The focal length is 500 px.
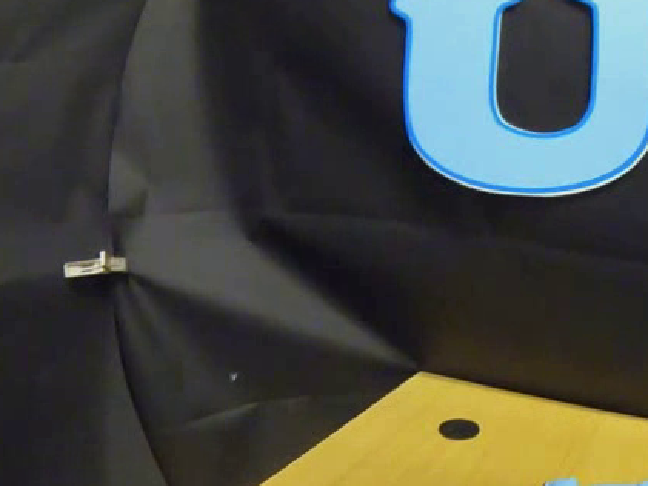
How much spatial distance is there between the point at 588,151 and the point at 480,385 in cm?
41.5

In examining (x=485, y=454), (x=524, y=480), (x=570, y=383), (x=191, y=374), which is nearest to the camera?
(x=524, y=480)

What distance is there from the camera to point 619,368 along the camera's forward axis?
0.496 meters

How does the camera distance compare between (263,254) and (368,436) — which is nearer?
(368,436)

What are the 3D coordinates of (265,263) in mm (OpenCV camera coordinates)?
(-89, 32, 735)

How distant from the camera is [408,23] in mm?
539

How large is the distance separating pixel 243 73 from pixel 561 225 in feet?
1.750

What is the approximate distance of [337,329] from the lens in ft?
2.377

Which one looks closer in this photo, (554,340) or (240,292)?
(554,340)

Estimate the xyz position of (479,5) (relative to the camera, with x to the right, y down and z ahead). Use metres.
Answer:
(0.136, -0.315, 0.484)

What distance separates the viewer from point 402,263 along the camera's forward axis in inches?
25.11

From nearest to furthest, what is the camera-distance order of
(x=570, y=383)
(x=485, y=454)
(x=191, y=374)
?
1. (x=485, y=454)
2. (x=570, y=383)
3. (x=191, y=374)

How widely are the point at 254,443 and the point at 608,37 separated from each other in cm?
77.6

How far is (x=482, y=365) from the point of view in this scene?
0.632 metres

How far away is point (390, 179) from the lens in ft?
1.983

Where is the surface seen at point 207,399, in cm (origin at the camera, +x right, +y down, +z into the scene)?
(-19.7, 25.0, 71.3)

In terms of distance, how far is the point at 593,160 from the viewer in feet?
1.445

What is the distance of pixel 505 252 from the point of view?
0.541m

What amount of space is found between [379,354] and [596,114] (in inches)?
19.31

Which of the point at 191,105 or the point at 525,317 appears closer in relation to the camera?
the point at 525,317

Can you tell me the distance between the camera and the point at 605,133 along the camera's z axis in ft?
1.403

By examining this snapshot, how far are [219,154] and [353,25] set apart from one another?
0.285 metres

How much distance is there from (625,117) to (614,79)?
4.9 centimetres
